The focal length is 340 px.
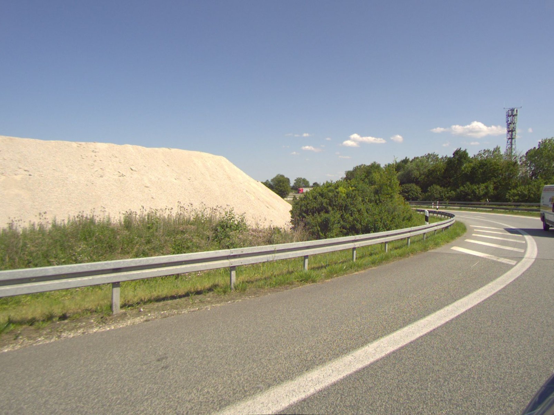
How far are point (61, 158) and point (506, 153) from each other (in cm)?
8329

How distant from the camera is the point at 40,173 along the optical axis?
27.7 metres

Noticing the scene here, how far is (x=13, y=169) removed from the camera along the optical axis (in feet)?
88.5

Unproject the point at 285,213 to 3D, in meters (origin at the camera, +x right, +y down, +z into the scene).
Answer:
(0.99, 0.64, 37.24)

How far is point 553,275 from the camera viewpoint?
713 cm

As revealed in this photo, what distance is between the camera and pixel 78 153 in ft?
104

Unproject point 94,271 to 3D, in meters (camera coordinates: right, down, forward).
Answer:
(-6.09, 2.05, 11.73)

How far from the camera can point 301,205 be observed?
76.0 ft

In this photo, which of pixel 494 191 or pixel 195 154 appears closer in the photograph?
pixel 195 154

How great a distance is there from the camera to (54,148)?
30912 mm

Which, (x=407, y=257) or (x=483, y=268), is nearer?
(x=483, y=268)

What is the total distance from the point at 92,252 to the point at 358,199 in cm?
1495

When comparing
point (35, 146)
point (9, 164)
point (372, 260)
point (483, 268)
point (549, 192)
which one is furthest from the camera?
point (35, 146)

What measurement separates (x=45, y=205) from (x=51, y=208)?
0.44m

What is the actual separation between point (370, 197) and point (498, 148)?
67146mm

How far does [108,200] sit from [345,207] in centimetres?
1887

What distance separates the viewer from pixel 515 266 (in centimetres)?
811

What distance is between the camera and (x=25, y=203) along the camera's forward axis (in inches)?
970

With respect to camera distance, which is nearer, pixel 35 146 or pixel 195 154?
pixel 35 146

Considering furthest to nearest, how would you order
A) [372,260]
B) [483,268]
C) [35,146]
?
1. [35,146]
2. [372,260]
3. [483,268]

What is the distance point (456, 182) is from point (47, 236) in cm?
8049

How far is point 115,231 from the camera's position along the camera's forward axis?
15.5 metres

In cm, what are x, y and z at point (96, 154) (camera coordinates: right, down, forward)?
(-1665, -473, 3221)
